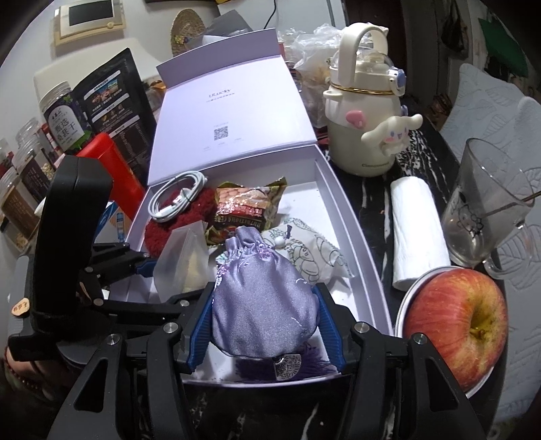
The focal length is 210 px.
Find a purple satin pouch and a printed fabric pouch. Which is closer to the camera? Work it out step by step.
Purple satin pouch: pixel (264, 298), depth: about 9.5 cm
Printed fabric pouch: pixel (311, 254), depth: about 14.6 cm
Compare the depths: 9.5 < 14.6
Closer to the camera: purple satin pouch
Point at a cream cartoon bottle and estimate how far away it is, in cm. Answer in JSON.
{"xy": [365, 112], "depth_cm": 16.9}
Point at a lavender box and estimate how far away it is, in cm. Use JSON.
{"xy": [342, 216], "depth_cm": 17.3}
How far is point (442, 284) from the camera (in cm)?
8.3
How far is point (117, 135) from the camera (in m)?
0.270
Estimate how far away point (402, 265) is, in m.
0.146
